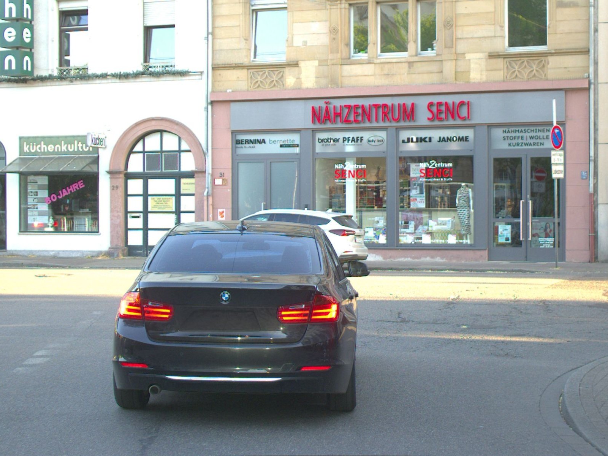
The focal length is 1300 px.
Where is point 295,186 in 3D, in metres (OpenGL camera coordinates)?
(-0.25, 1.15, -35.87)

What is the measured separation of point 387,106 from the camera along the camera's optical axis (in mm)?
34699

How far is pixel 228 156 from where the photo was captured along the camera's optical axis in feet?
120

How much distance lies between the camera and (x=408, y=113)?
113 ft

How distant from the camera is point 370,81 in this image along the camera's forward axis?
35.0 m

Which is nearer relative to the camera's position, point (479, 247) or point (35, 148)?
point (479, 247)

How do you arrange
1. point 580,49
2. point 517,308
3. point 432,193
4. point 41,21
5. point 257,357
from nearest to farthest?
point 257,357, point 517,308, point 580,49, point 432,193, point 41,21

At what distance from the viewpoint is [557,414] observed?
9.97 metres

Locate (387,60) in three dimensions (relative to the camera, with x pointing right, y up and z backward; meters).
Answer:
(2.22, 4.45, -34.82)

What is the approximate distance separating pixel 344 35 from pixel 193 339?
88.9 ft

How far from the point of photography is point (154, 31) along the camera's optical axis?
123ft

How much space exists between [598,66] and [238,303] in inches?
1013

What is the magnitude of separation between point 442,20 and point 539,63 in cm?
738

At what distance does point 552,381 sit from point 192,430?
404cm

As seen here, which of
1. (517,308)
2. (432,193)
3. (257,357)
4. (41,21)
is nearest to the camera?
(257,357)

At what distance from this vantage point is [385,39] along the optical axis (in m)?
34.9

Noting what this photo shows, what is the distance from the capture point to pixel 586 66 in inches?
1295

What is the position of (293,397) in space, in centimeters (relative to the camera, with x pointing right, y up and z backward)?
(-7, -112, -870)

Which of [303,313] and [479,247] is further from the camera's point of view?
[479,247]

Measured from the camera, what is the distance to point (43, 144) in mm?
38789

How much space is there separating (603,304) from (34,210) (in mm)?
23686

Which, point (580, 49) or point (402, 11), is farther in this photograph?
point (402, 11)

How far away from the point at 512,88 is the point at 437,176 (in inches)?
121
